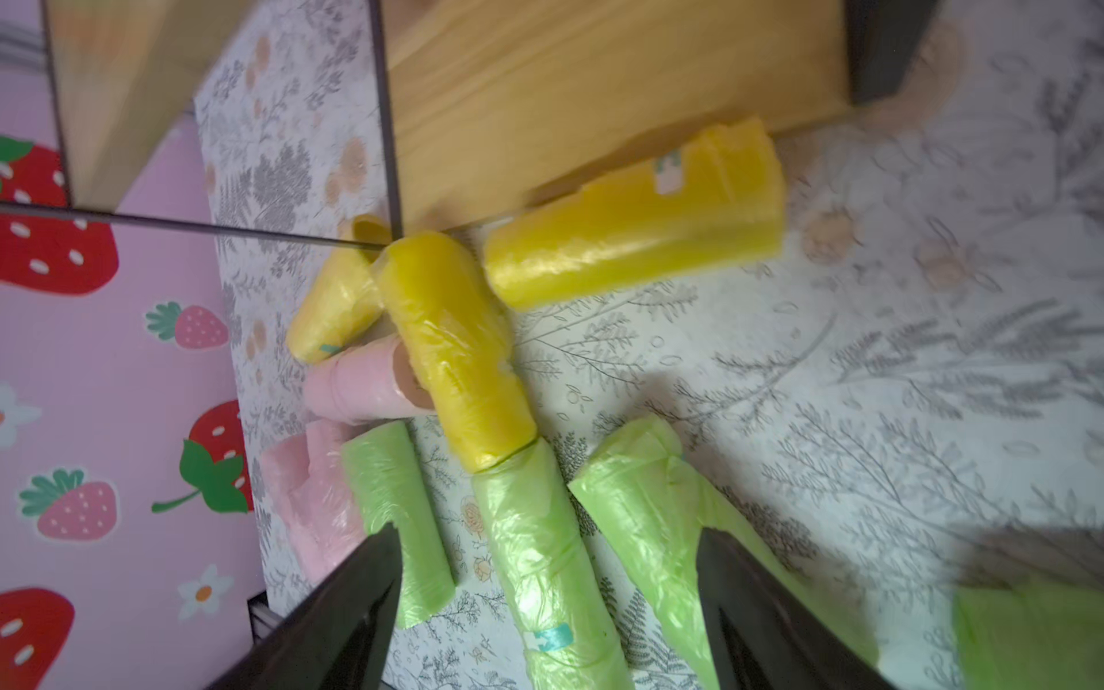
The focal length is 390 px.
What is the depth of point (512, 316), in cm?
26.3
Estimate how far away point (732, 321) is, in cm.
18.5
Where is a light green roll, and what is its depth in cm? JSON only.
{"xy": [650, 501], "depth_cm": 17.0}
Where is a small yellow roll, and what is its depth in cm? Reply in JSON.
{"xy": [450, 319], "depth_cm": 22.9}
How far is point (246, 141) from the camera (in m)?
0.47
